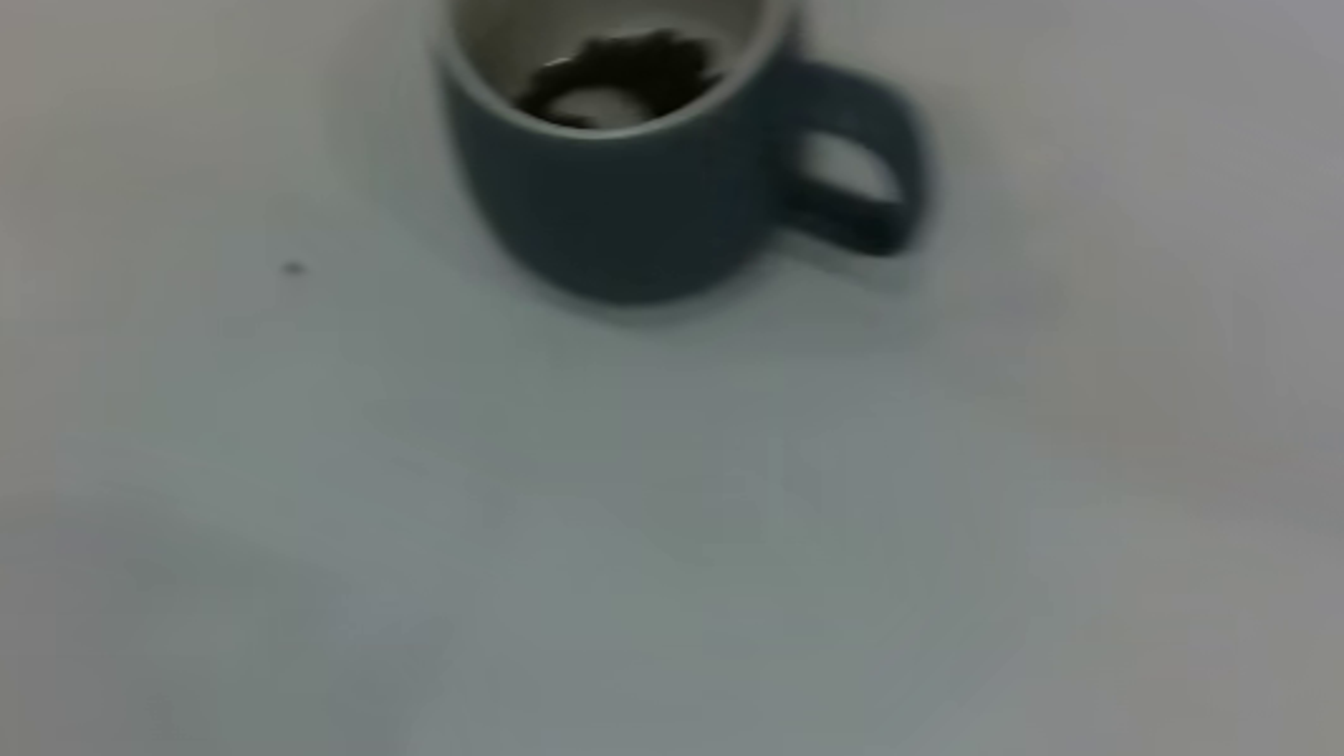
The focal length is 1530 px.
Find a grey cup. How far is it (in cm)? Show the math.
Position in the image: (617, 188)
Endpoints: (448, 126), (918, 126)
Size in the image = 918 − 448 = 470 px
True size ≈ 11.1 cm
Depth = focal length × true size / size in the image = 1530 × 11.1 / 470 = 36.1 cm
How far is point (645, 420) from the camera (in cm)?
40.8
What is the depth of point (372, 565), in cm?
41.0
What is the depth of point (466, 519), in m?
0.409
